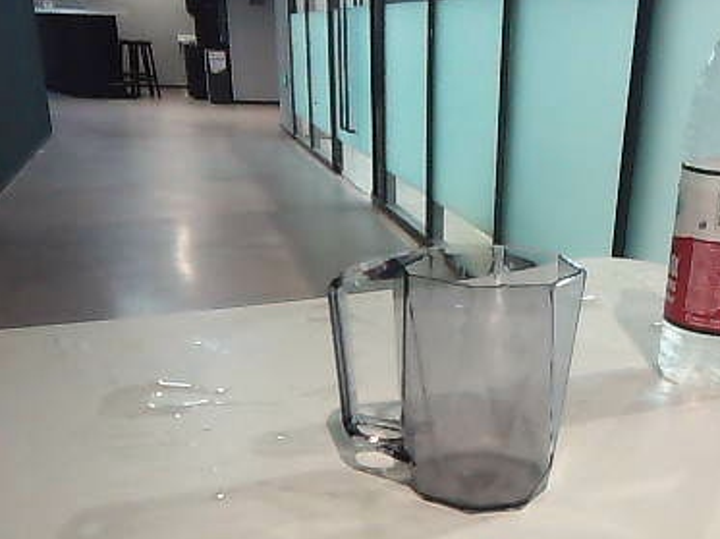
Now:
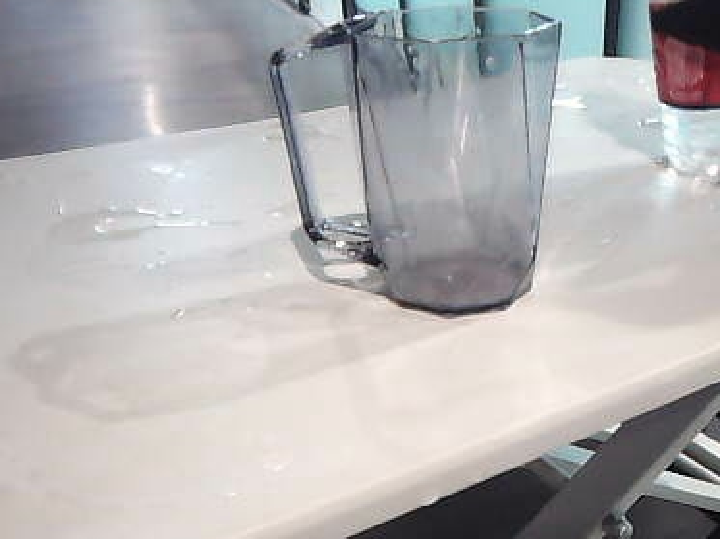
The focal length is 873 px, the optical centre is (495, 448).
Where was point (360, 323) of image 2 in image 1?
[387, 514]
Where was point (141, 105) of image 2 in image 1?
[174, 245]
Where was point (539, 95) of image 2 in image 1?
[563, 330]
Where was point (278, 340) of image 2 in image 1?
[311, 528]
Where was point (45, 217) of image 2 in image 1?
[99, 386]
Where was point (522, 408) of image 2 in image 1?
out of view
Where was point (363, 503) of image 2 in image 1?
out of view
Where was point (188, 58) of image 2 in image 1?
[225, 207]
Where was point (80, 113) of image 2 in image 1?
[115, 249]
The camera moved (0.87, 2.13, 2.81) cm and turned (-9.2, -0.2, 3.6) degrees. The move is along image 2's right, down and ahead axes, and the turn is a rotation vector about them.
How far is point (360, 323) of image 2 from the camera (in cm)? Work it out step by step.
Match in image 1: (387, 514)
Lens distortion: small
Without the rotation = (387, 514) rotated by (9.2, 0.2, -3.6) degrees = (390, 380)
Shift in y = 380 - 323 = 57 px
Pixels from centre = 380 - 448 = -68 px
Depth = (focal length · move down - pixels from centre · move ahead) / shift = (873 · 2.13 - (-68) · 2.81) / 57 = (1859.49 - (-191.08)) / 57 = 2050.57 / 57 = 36.0 cm
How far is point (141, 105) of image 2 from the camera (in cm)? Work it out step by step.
Match in image 1: (174, 245)
Lens distortion: small
Without the rotation = (174, 245) rotated by (9.2, 0.2, -3.6) degrees = (144, 113)
Shift in y = 113 - 105 = 8 px, too small to triangulate
Estimated depth ≈ 381.2 cm
